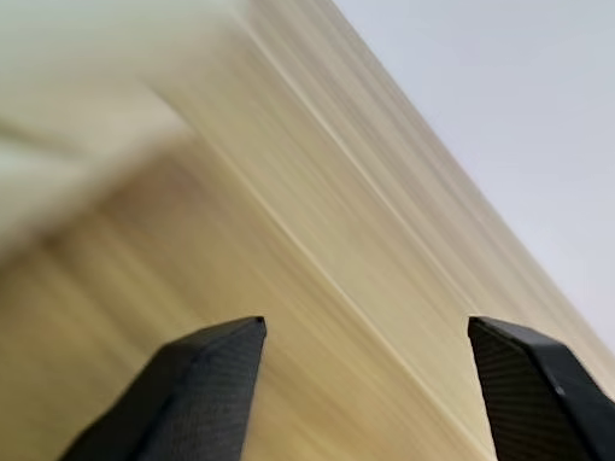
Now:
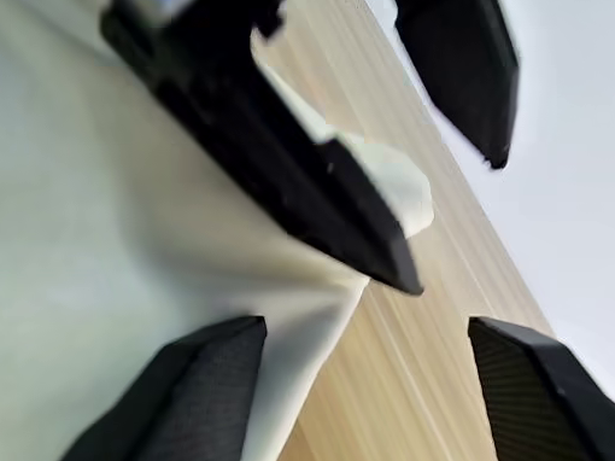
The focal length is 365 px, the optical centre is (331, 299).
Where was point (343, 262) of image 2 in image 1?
moved
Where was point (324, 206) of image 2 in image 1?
moved
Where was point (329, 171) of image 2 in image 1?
moved
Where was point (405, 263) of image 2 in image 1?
moved
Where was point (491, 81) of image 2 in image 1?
moved
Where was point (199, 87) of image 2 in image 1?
moved
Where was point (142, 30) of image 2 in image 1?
moved
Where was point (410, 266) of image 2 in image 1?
moved
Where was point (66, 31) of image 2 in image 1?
out of view
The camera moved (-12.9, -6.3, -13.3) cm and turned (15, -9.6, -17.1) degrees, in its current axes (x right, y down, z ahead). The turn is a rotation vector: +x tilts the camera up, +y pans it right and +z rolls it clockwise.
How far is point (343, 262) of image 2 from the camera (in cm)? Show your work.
Match in image 1: it moved, so can't triangulate
Estimated depth ≈ 10.6 cm
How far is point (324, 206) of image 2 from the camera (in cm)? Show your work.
Match in image 1: it moved, so can't triangulate
Estimated depth ≈ 9.4 cm
